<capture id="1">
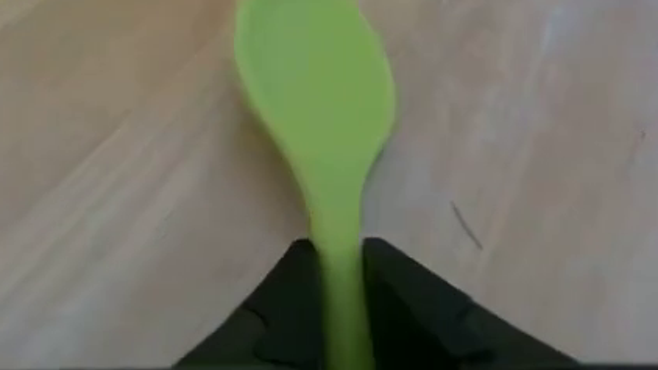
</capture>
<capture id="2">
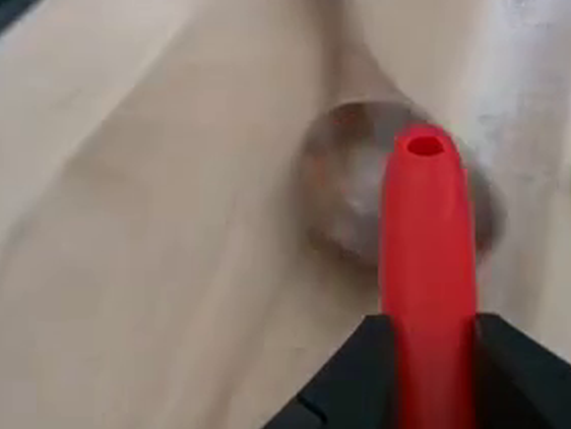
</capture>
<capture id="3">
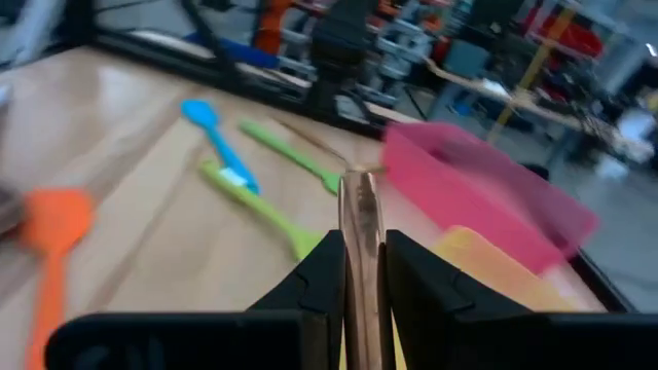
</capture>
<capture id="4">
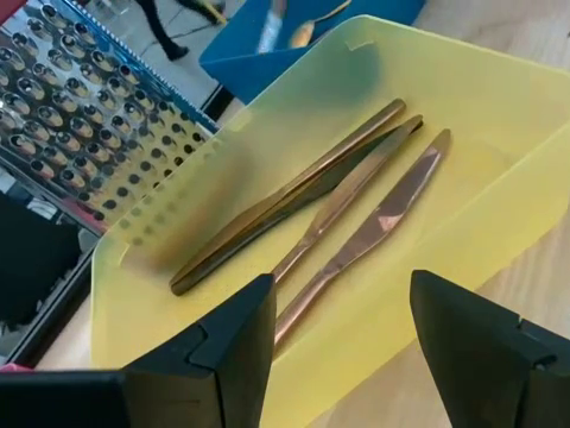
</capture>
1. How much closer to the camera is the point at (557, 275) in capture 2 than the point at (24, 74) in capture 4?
0.049 meters.
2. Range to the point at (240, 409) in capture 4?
About 0.071 meters.
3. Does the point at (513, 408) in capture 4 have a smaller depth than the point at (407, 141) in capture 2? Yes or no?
Yes.
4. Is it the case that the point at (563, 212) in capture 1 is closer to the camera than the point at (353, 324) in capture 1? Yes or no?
No.
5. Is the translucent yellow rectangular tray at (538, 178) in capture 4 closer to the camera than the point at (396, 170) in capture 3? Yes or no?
Yes.
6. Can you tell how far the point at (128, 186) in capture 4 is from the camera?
About 0.293 meters.
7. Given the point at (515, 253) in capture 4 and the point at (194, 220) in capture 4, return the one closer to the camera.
The point at (515, 253) in capture 4.
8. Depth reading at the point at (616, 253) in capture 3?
About 2.581 meters.
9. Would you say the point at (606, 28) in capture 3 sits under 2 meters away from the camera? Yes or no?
No.
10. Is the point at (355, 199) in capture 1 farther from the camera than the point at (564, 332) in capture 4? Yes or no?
No.
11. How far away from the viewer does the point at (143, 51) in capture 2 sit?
About 0.223 meters.
